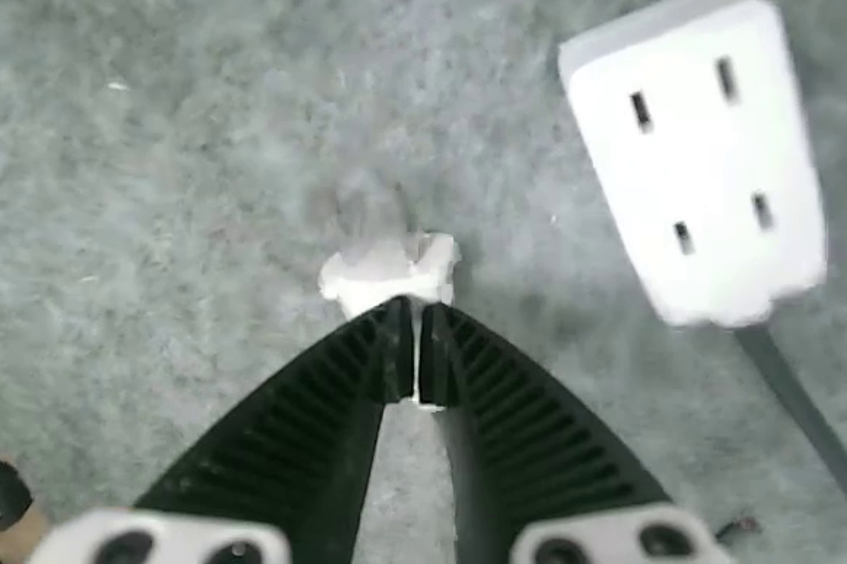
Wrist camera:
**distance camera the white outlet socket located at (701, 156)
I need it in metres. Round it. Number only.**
0.10

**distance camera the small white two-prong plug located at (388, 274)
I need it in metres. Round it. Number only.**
0.12

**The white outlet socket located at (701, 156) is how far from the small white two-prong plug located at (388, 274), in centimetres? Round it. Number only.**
6

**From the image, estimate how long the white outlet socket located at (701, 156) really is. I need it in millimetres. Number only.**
53

